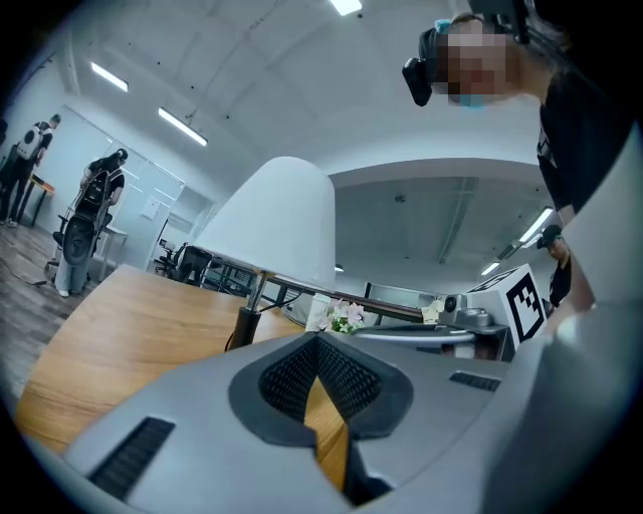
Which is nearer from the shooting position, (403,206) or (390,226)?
(403,206)

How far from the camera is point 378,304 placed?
81.5 centimetres

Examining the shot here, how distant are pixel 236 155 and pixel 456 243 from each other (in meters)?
5.904

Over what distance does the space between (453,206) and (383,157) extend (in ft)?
7.000

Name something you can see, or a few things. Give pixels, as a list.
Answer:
- lamp [277, 226]

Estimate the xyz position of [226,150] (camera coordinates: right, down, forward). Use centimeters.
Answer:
(-231.6, -261.9, 290.3)

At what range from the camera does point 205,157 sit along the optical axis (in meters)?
2.949

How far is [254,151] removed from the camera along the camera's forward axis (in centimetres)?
287.9

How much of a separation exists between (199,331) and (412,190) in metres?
2.944

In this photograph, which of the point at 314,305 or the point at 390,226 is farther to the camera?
the point at 390,226

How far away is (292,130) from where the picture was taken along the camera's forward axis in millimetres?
2296

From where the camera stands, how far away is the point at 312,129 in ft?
7.247

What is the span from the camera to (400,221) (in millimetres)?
3032

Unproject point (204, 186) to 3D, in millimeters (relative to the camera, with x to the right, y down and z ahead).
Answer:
(-3012, -1825, 3140)

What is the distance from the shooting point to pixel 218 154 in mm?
2996

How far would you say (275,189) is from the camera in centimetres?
15.1

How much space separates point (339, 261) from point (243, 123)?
5.128 meters

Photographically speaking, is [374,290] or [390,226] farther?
[374,290]
